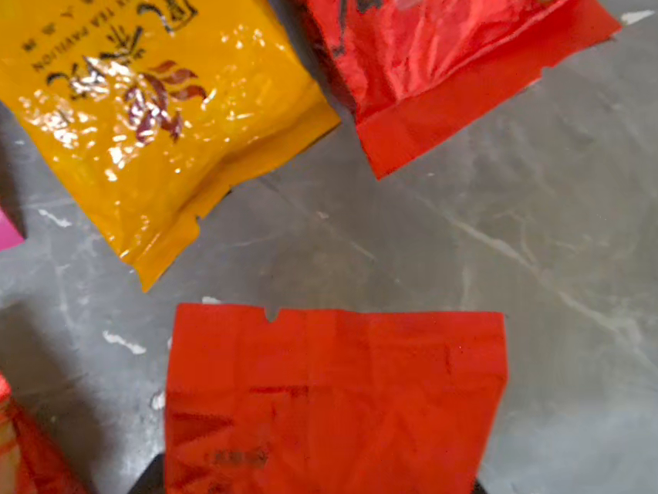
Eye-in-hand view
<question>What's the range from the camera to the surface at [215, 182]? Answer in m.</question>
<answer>Approximately 0.104 m.</answer>
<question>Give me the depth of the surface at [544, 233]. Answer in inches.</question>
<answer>Estimated at 5.6 in.</answer>
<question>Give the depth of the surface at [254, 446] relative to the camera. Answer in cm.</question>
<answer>7.0 cm, roughly.</answer>
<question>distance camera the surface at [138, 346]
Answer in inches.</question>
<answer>About 5.2 in.</answer>
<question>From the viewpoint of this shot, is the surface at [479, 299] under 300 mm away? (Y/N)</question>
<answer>Y.</answer>
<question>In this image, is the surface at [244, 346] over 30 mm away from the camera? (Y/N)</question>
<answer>Y.</answer>
